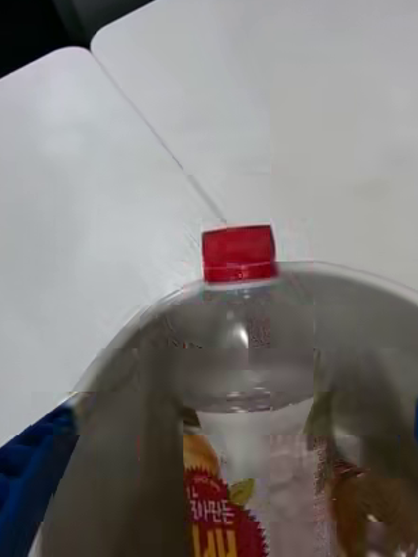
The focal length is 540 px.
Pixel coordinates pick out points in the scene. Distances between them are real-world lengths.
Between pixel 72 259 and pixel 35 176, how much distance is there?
12.0cm

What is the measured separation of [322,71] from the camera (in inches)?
23.37

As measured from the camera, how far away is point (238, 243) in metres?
0.213

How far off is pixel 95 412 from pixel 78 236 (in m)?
0.331

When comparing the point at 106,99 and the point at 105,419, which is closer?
the point at 105,419

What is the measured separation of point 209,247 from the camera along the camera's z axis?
0.217 meters

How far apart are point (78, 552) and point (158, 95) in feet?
1.651

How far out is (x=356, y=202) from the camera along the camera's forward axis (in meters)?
0.511

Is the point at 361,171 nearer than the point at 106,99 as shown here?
Yes

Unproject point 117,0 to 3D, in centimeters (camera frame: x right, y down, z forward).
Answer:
(-18.2, -55.6, 105.8)

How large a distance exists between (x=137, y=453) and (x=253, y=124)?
407mm

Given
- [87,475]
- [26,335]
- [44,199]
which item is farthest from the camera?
[44,199]

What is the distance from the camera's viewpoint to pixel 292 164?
543mm

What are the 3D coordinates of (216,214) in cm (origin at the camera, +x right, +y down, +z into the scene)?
(0.8, -6.4, 53.2)

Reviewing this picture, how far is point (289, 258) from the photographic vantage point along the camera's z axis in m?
0.499

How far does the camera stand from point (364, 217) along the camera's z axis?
503mm

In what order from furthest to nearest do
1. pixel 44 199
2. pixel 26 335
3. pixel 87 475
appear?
pixel 44 199
pixel 26 335
pixel 87 475

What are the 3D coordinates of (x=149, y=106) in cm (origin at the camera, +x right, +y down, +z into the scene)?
(-6.7, -19.6, 60.6)

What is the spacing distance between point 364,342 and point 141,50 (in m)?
0.520

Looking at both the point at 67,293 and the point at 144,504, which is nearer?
the point at 144,504

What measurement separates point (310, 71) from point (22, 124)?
0.339m

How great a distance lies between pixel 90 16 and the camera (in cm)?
106.0

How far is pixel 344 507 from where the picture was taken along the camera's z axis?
0.862 feet
